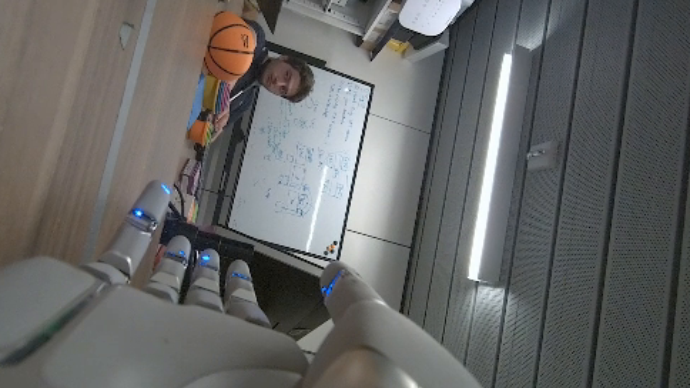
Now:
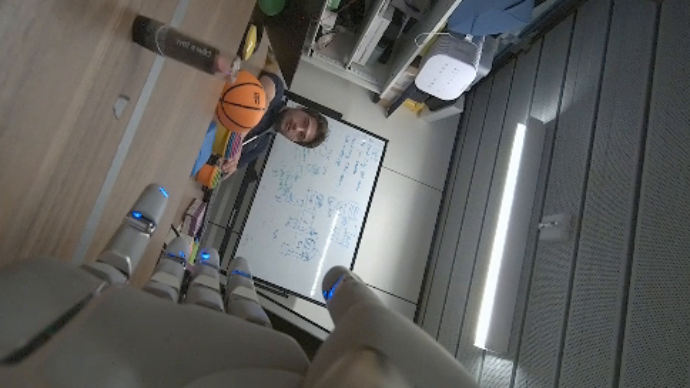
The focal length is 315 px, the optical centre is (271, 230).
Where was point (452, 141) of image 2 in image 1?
[438, 80]
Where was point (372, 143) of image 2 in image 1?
[358, 89]
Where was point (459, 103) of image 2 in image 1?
[444, 38]
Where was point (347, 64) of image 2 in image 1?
[326, 7]
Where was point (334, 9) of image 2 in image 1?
out of view
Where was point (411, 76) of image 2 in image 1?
[394, 13]
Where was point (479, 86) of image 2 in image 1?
[464, 17]
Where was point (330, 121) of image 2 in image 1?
[314, 71]
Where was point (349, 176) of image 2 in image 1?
[337, 126]
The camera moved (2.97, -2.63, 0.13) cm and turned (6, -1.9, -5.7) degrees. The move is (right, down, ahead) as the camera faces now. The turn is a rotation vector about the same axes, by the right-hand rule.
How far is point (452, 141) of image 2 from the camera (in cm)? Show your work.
In image 1: (438, 80)
Lens distortion: small, but non-square pixels can throw off triangulation
Depth ≈ 237.8 cm
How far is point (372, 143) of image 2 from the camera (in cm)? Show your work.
In image 1: (358, 89)
Lens distortion: small, but non-square pixels can throw off triangulation
Depth ≈ 210.9 cm
